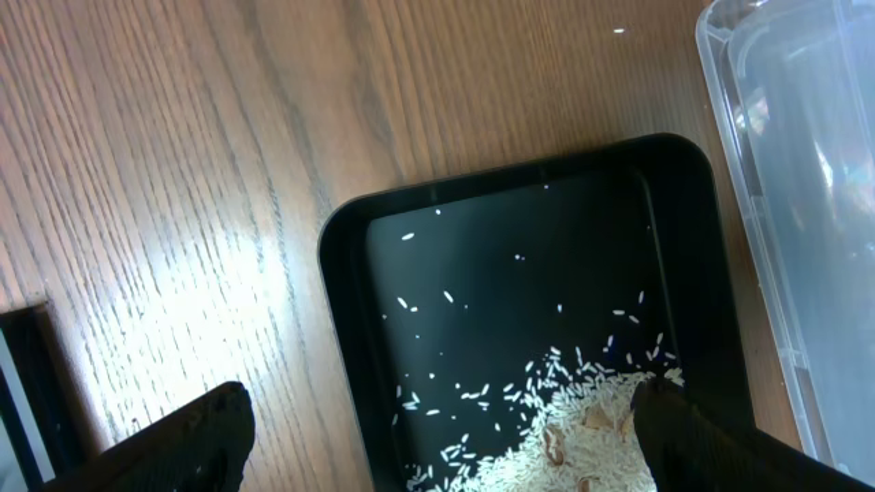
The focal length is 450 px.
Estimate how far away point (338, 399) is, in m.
0.237
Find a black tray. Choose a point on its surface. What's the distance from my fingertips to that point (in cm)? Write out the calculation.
Where the fingertips would meet: pixel (437, 403), depth ≈ 9.5 cm
Black tray: pixel (606, 216), depth ≈ 24.3 cm
Ahead = object depth - fingertip depth = 24.3 - 9.5 = 14.8 cm
Right of the fingertips ≈ 9.1 cm
Down from the fingertips ≈ -5.0 cm
Straight-line distance = √(ahead² + right² + down²) = √(14.8² + 9.1² + (-5.0)²) = 18.1 cm
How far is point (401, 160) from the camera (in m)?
0.234
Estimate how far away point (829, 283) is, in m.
0.248
